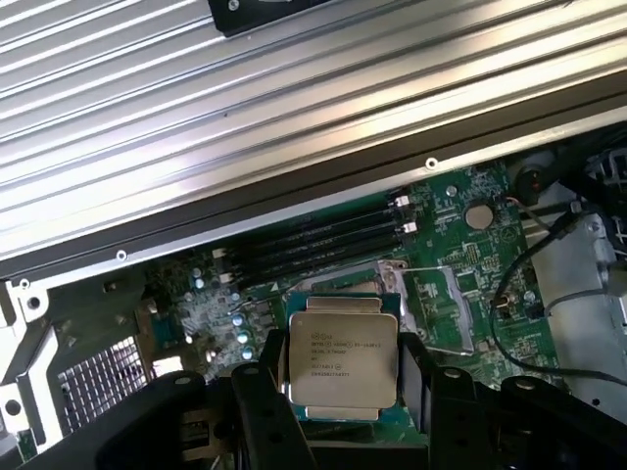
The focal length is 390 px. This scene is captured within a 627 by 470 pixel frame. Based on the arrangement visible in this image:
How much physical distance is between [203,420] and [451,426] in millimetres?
58

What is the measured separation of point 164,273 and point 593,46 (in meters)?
0.397

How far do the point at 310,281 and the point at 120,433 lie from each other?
9.40 inches

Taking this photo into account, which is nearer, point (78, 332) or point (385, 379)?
point (385, 379)

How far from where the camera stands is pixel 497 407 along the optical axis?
9.4cm

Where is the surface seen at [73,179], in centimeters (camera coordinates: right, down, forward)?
(-22.1, -5.5, 35.4)

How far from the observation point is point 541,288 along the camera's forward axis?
308mm

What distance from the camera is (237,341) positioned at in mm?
324

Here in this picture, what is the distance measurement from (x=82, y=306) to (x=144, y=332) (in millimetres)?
99

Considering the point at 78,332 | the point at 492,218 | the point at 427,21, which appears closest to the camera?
the point at 78,332

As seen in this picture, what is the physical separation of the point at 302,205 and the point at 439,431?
0.103 metres

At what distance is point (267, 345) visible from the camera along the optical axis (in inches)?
5.11

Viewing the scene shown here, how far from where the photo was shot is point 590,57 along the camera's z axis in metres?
0.305

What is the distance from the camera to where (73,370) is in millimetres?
219

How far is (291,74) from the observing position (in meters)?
0.330

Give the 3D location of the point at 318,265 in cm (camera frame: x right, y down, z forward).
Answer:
(0.5, 2.1, 31.1)

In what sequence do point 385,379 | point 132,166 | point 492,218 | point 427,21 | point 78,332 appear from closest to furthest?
point 385,379 → point 78,332 → point 492,218 → point 427,21 → point 132,166

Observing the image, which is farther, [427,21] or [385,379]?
[427,21]

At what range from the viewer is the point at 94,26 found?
0.348m

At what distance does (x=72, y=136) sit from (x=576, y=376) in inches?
18.36

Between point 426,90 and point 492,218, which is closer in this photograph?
point 492,218

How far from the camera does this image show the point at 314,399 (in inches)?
5.30

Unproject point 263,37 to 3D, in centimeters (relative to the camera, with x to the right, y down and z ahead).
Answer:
(-4.3, -17.4, 33.1)
